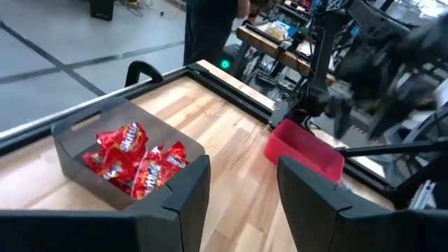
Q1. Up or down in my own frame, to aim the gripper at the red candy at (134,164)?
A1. down

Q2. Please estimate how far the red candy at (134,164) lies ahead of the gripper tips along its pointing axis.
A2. 199 mm

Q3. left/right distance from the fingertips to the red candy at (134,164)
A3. 146 mm left

